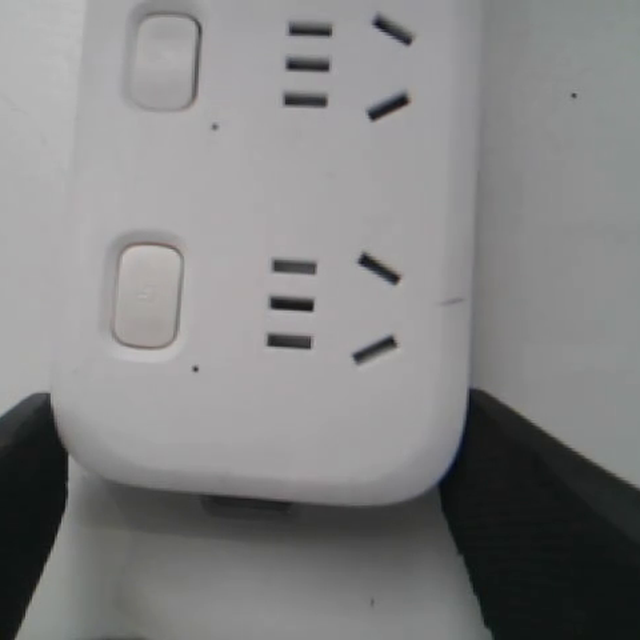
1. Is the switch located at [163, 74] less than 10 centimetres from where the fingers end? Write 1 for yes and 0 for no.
1
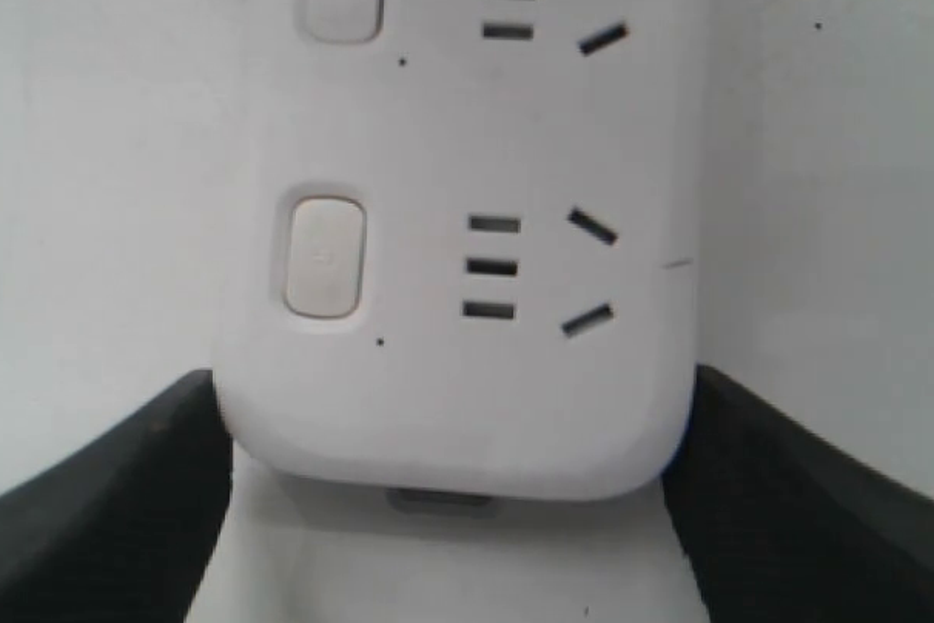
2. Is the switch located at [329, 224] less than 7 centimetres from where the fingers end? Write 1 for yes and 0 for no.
1
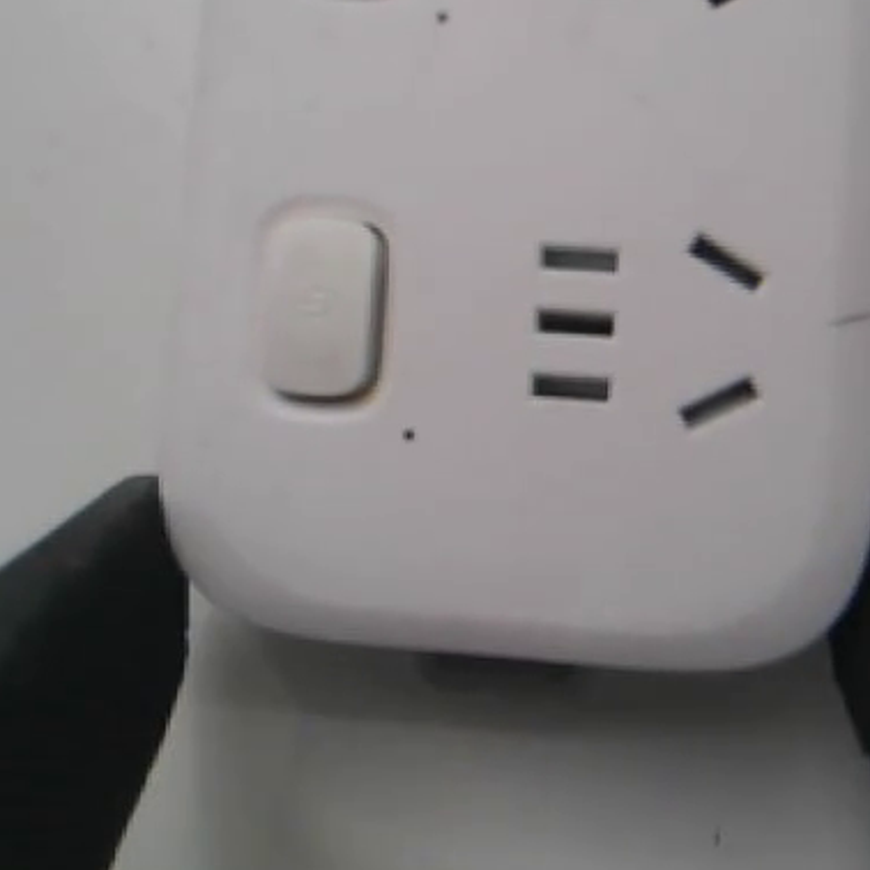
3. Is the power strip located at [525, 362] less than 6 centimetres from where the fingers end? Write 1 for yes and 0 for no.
1
